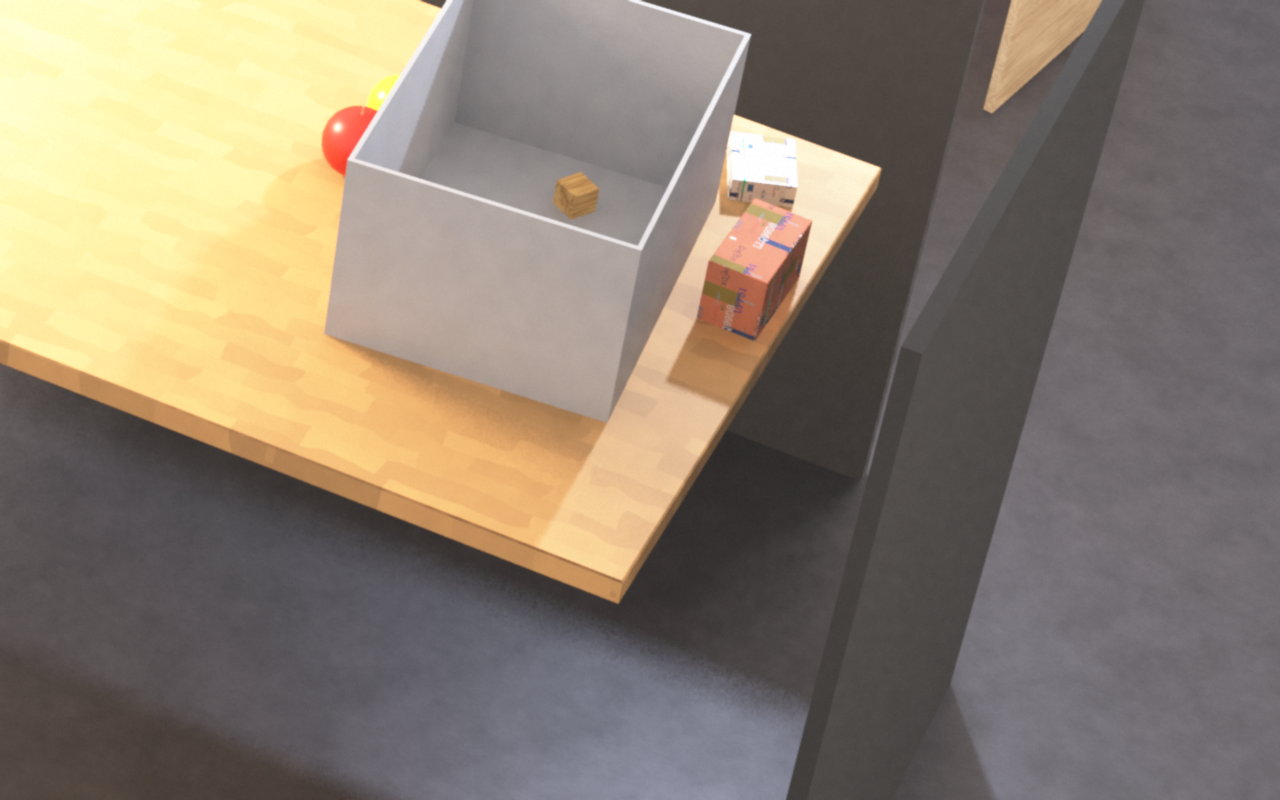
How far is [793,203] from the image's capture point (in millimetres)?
4338

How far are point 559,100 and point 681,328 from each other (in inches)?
12.28

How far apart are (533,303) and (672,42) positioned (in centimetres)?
40.1

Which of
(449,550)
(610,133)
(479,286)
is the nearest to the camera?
(479,286)

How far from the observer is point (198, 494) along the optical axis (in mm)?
4876

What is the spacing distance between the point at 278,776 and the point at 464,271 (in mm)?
830

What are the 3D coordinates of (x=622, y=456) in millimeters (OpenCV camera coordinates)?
(-17, 56, 3991)

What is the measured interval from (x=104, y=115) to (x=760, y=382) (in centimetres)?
108.9

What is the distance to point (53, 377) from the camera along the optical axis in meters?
3.981

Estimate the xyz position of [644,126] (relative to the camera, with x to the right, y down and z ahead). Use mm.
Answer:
(5, -289, 4291)

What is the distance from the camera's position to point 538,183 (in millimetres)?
4301

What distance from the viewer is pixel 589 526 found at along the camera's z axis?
3.905m

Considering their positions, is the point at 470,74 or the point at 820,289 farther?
the point at 820,289

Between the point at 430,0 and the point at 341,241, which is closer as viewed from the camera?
the point at 341,241

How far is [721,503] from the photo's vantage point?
5.010 metres

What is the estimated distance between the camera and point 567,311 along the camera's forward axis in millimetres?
3956

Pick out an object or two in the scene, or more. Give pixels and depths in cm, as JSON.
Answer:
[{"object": "box", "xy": [761, 169], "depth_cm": 433.7}]

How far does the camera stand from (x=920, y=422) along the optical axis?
370.4cm
